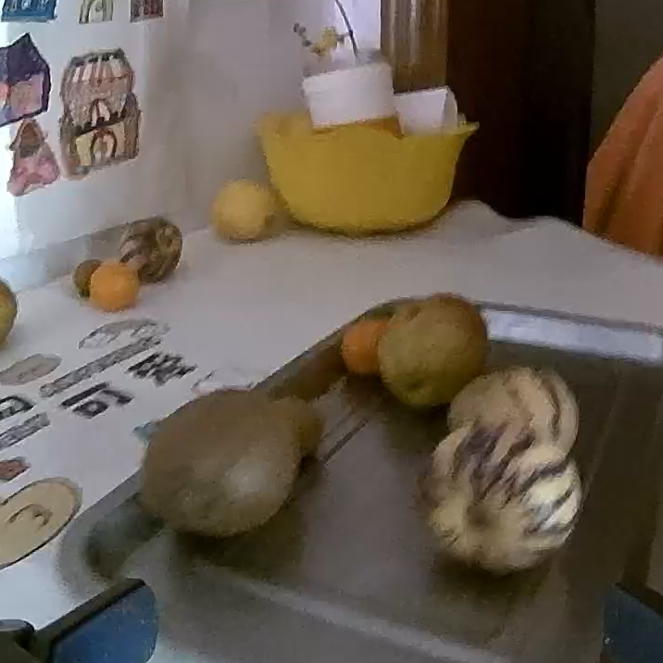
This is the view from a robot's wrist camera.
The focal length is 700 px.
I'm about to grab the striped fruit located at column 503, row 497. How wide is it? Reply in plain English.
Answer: The striped fruit located at column 503, row 497 measures 5.1cm across.
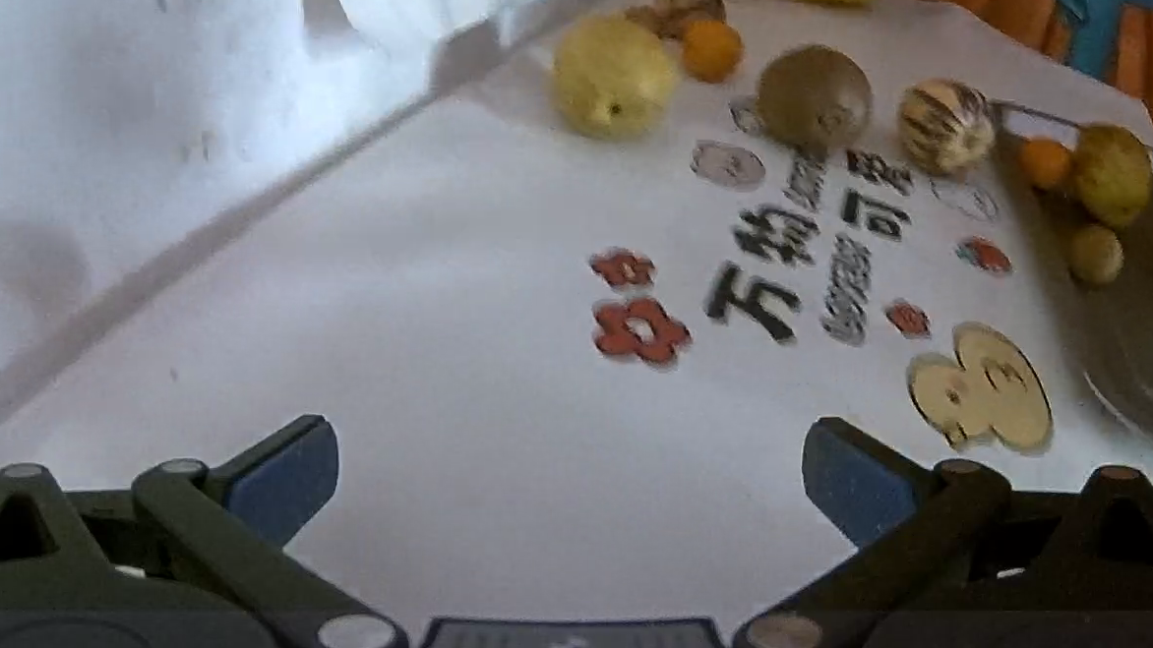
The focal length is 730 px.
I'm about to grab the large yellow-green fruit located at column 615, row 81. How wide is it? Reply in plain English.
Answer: The large yellow-green fruit located at column 615, row 81 measures 5.2cm across.
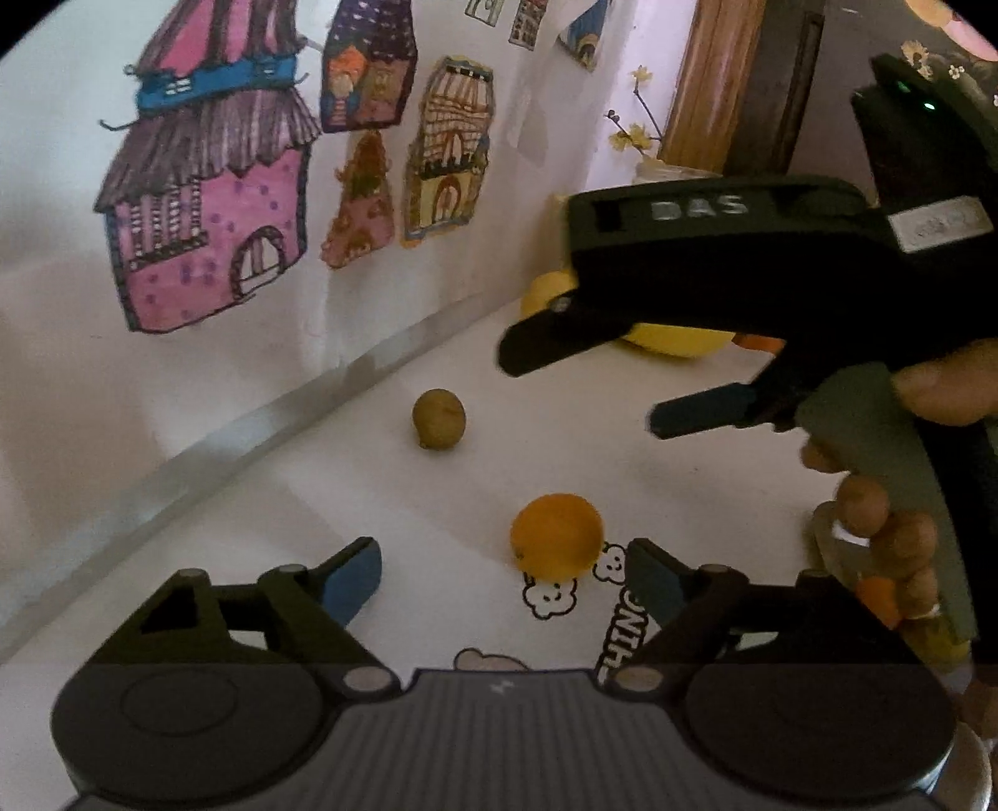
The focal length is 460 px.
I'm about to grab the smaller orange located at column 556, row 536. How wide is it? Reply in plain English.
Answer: The smaller orange located at column 556, row 536 measures 3.5cm across.
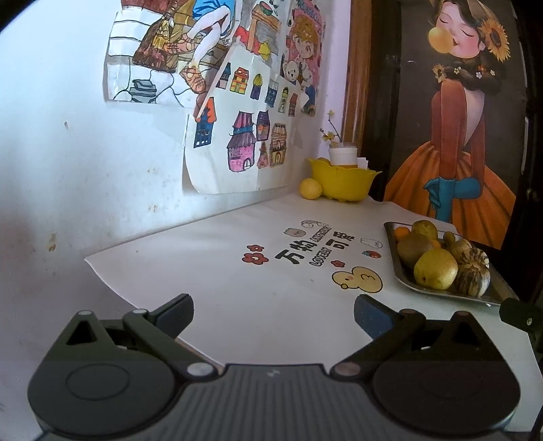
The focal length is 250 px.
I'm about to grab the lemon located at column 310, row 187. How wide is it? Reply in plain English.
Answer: The lemon located at column 310, row 187 measures 5.9cm across.
